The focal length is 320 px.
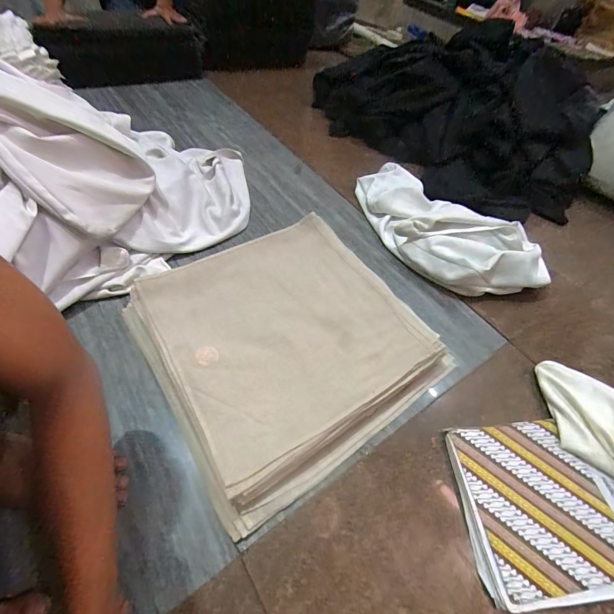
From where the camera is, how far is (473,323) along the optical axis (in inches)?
25.71

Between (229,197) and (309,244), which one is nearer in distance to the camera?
(309,244)

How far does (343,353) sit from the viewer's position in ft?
1.73

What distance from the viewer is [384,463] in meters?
0.49

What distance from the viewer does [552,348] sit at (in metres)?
0.63

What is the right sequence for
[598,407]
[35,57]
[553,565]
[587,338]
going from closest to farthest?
[553,565], [598,407], [587,338], [35,57]

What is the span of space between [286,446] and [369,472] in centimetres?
14.3

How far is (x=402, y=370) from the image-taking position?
511mm

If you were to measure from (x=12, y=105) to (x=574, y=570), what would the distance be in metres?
1.08

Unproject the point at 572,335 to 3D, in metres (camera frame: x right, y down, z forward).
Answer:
(0.550, 0.059, 0.656)

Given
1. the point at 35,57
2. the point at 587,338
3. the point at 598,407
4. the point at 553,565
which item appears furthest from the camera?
the point at 35,57

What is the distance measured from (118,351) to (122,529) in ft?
0.92

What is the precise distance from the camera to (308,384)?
494mm

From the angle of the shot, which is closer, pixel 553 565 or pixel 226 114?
pixel 553 565

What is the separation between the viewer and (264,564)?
0.40m

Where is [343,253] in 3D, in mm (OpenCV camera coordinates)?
(77, -112, 660)

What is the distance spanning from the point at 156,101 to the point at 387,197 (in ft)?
3.02

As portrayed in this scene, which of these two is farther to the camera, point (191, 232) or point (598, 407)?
point (191, 232)

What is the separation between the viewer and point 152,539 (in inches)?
16.10

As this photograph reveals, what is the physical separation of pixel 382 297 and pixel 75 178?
59.4 cm

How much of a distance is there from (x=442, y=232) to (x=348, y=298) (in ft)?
0.93

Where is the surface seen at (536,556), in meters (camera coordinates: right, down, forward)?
(0.302, 0.329, 0.417)

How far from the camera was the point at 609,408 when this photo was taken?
0.51 meters
